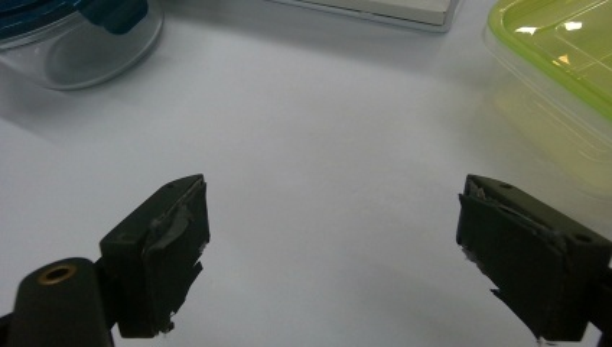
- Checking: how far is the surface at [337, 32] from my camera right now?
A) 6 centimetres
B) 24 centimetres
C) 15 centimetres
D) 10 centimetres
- B
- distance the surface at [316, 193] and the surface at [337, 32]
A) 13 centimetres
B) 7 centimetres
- A
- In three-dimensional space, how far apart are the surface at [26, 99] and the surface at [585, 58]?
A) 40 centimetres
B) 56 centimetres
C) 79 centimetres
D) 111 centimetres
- A
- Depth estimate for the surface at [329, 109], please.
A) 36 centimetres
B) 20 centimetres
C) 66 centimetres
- B
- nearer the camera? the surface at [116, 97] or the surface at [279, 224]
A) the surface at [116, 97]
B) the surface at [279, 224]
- B
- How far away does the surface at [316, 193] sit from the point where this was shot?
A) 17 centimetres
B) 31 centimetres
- A
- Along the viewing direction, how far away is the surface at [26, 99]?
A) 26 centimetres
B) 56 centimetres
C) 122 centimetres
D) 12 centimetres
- A
